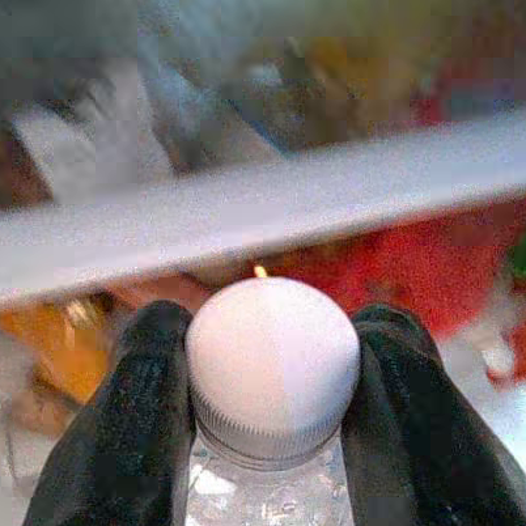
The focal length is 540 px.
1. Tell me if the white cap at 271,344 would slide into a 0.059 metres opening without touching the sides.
Yes
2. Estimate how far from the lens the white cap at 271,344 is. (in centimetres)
8.3 centimetres or so.
